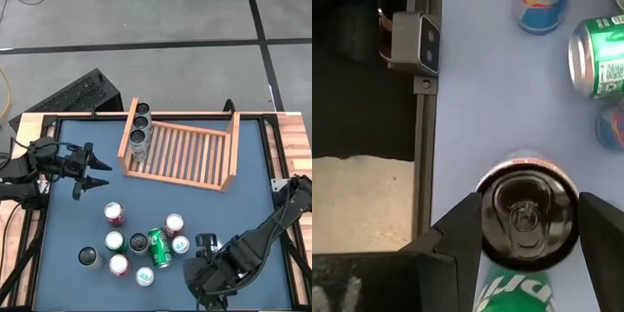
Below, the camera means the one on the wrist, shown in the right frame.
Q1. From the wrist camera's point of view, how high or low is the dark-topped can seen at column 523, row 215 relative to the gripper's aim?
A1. 1.2 cm down

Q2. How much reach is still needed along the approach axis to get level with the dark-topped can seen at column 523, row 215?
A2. 1.2 cm

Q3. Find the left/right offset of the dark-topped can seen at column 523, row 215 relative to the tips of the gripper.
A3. 0.2 cm left

